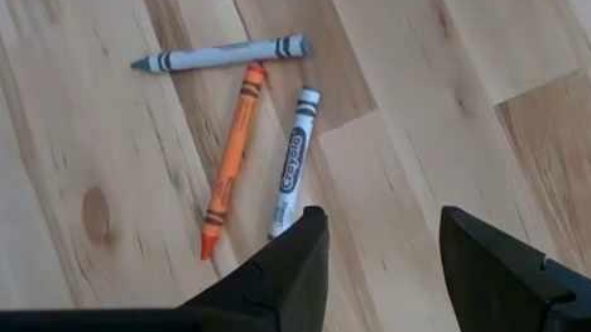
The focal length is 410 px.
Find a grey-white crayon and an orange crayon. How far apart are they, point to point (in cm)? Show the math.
Grey-white crayon: at (288, 47), depth: about 18.1 cm
Orange crayon: at (255, 73), depth: about 18.5 cm
Offset in the image plane: about 1.9 cm
Depth offset = 18.5 - 18.1 = 0.4 cm
Total distance = sqrt(offset in the image plane^2 + depth offset^2) = sqrt(1.9^2 + 0.4^2) = 1.9 cm
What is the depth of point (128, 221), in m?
0.20
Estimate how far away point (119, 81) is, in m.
0.21
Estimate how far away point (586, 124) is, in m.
0.16
